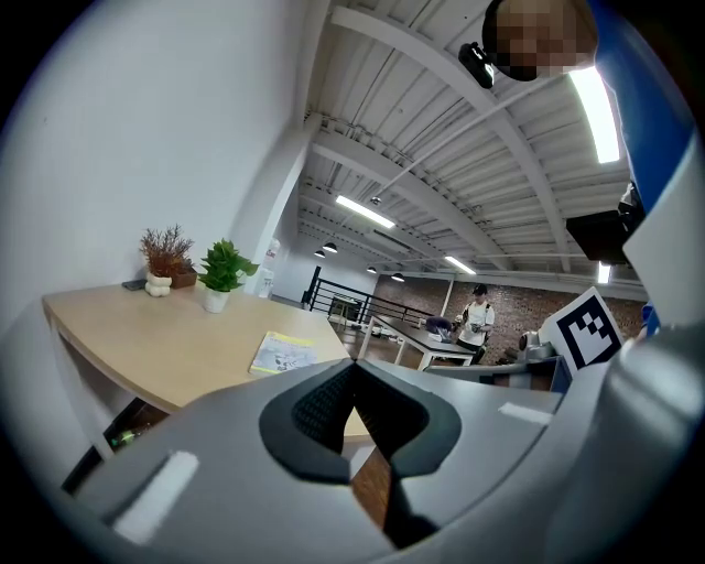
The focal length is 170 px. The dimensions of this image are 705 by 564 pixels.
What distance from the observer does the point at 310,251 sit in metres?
5.147

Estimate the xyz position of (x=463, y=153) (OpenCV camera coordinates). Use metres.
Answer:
(1.396, -1.553, 1.539)

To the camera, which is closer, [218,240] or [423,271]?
[218,240]

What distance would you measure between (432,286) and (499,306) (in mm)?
2157

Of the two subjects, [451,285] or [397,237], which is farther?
[451,285]

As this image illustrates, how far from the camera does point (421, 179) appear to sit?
232.3 cm

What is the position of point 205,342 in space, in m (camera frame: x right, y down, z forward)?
(-0.410, 0.181, 0.363)

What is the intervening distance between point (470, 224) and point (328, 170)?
2.930 metres

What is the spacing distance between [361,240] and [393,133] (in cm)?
354.4

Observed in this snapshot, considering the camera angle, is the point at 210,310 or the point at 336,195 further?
the point at 336,195

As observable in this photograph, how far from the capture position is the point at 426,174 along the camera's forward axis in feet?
7.133

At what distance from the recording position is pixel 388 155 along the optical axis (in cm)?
209.7

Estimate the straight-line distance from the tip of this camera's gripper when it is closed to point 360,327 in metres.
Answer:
4.385

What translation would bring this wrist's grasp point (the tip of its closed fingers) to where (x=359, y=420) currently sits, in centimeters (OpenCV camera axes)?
(1.2, 27.1, 20.0)

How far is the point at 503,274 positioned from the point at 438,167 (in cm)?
366.3

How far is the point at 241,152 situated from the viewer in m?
0.909

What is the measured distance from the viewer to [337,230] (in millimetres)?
5052

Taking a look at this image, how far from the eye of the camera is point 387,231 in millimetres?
4257

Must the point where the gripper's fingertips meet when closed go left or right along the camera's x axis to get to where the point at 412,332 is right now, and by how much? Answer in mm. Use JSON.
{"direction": "right", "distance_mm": 693}

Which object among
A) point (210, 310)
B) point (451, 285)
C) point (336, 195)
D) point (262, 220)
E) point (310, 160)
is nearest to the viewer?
point (210, 310)

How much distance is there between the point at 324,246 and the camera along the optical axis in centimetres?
498.0

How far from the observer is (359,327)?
4.297 metres

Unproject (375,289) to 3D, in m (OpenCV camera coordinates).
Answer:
(0.808, 0.363, 5.481)

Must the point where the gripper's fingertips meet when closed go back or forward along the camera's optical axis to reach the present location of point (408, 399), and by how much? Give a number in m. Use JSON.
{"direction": "back", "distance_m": 0.054}

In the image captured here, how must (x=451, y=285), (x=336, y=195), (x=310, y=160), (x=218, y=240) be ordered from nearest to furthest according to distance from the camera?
(x=218, y=240) < (x=310, y=160) < (x=336, y=195) < (x=451, y=285)

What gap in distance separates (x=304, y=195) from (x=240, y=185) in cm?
273.9

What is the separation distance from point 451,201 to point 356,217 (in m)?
2.380
